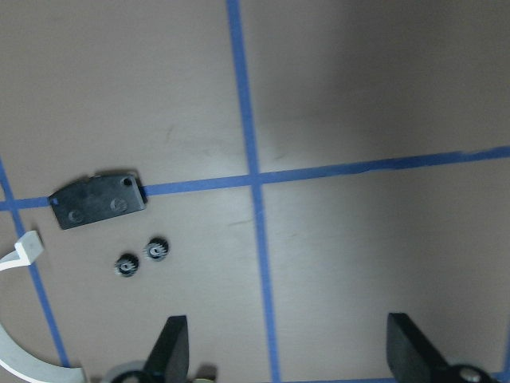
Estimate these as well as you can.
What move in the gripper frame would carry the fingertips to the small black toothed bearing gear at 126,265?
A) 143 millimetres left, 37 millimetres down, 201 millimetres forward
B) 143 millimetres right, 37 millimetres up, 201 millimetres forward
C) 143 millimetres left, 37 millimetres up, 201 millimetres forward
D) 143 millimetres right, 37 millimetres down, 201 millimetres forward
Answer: A)
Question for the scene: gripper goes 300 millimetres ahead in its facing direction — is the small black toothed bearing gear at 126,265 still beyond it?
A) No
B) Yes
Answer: A)
